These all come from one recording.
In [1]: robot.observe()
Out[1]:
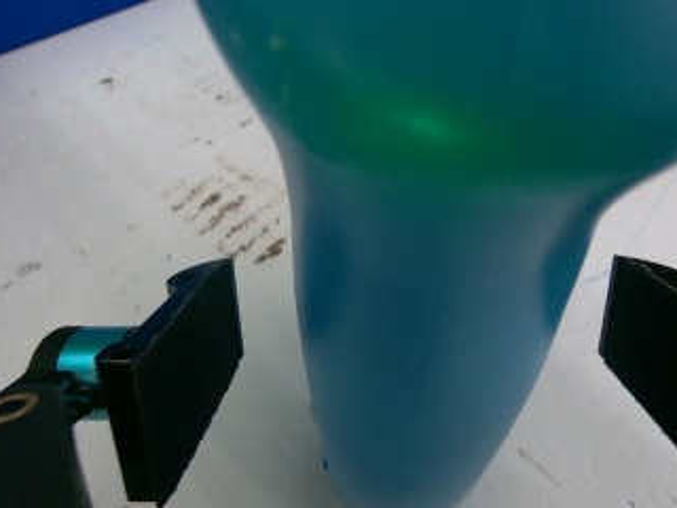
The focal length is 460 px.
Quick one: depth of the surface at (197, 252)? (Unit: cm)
about 20.6 cm
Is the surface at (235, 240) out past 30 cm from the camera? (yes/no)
no
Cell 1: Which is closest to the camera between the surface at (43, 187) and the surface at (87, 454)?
the surface at (87, 454)
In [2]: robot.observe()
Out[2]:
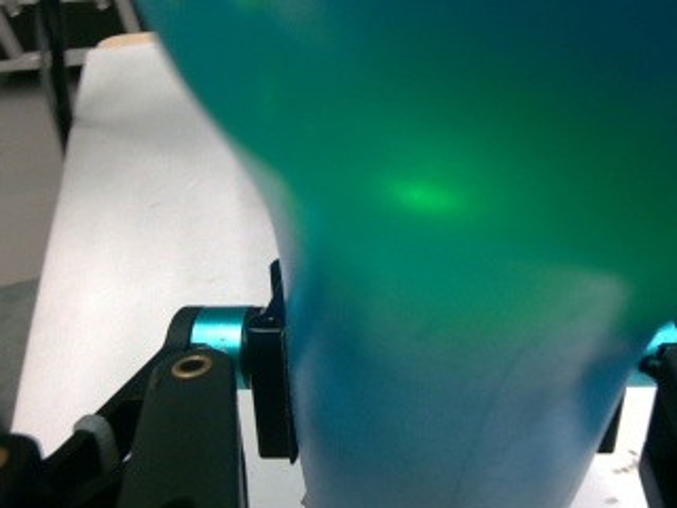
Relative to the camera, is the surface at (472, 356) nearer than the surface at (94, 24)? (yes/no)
yes
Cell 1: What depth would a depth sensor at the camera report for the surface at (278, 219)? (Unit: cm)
about 21.6 cm
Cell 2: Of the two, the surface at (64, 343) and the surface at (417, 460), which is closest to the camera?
the surface at (417, 460)
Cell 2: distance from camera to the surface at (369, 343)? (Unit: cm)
about 6.2 cm
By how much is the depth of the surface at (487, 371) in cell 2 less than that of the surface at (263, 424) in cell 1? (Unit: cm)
9.8 cm
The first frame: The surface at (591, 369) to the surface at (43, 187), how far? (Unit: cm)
about 26.1 cm
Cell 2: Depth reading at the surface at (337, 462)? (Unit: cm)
about 7.8 cm
